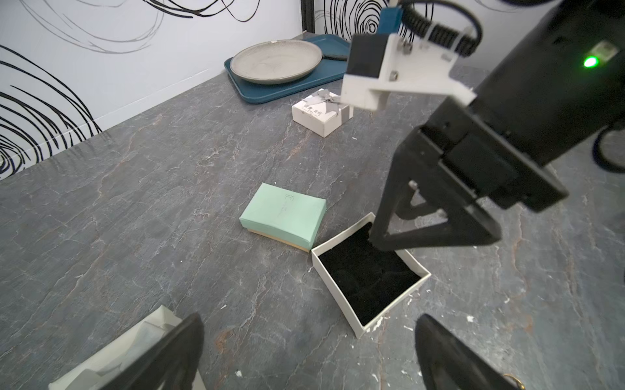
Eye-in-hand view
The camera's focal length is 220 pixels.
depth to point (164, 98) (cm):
48.6
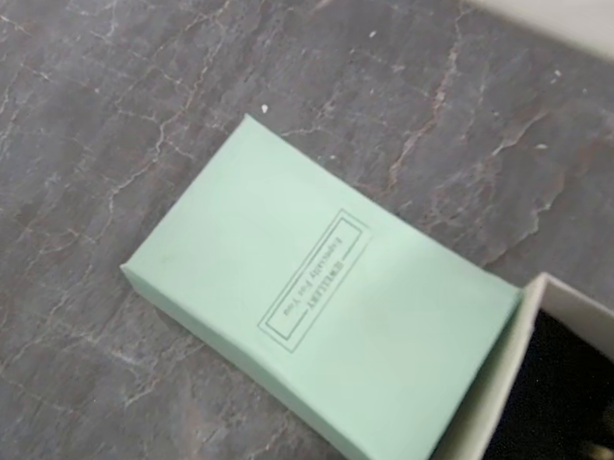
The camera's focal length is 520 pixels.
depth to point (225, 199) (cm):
13.0
